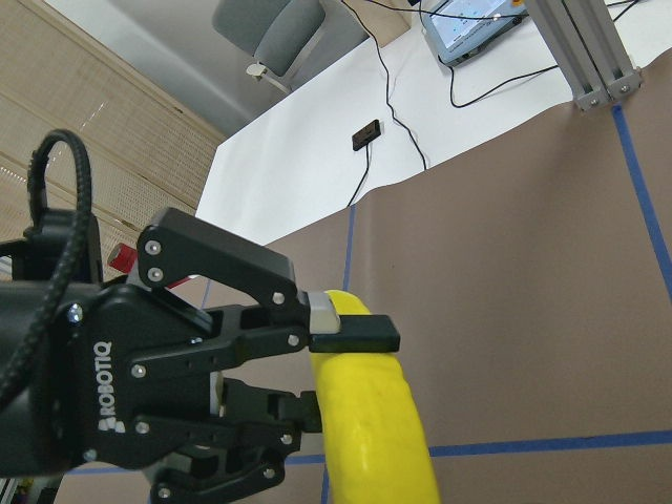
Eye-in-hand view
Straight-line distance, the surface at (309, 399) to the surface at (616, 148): 468mm.
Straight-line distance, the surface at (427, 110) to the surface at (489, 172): 385mm.
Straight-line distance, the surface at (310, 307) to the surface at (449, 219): 471mm.
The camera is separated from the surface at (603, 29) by 488mm.
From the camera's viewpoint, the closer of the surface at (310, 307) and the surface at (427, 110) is the surface at (310, 307).
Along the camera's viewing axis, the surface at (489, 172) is 634mm out.
